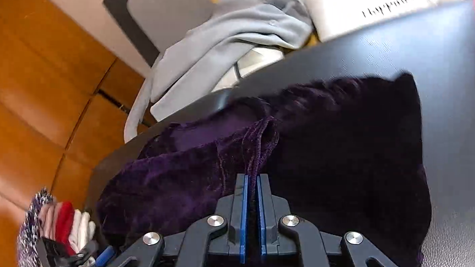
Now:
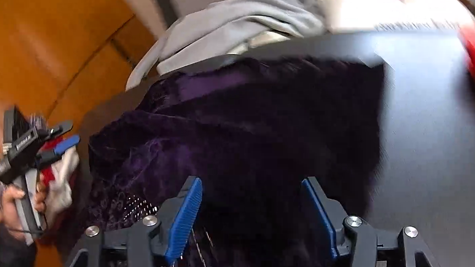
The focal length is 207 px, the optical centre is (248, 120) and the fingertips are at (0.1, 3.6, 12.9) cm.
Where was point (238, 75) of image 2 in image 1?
[238, 121]
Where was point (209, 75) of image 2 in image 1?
[205, 123]
